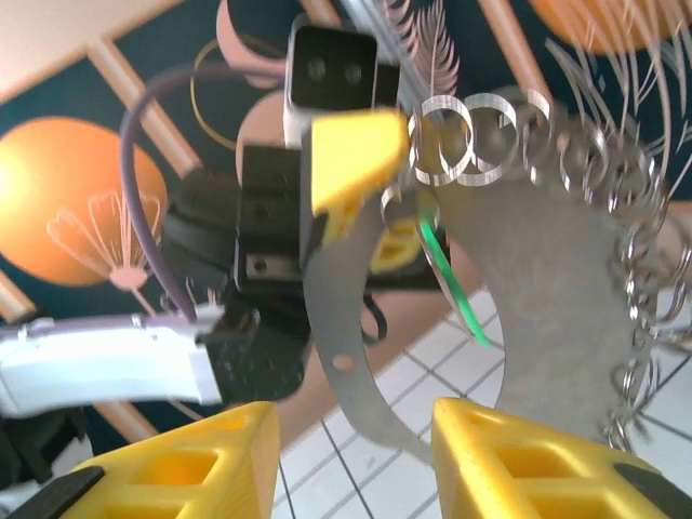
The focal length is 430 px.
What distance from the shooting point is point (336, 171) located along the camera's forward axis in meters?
0.136

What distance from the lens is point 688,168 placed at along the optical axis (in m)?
0.482

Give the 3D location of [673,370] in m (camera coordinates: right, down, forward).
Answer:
(0.362, 0.118, 0.468)

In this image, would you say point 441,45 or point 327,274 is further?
point 441,45

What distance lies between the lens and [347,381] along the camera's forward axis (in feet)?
0.590

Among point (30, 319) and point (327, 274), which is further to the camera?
point (30, 319)

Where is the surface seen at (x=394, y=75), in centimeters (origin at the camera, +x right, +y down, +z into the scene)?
(2.5, -9.6, 21.5)

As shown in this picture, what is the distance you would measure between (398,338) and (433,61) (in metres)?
0.521

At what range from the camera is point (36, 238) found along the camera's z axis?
2.181ft

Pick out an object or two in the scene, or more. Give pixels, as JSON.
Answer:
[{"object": "keyring", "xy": [468, 138]}, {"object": "key", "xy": [454, 294]}]

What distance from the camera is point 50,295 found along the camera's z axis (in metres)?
0.682

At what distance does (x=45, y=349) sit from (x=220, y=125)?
20.32 inches

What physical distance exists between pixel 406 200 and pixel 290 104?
0.102 metres

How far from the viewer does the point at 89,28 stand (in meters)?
0.649

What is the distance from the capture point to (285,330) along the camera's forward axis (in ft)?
0.896

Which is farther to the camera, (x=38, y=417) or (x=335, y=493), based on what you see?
(x=335, y=493)

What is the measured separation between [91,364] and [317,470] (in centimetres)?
47.1

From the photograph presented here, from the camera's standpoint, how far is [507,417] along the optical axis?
7.9cm
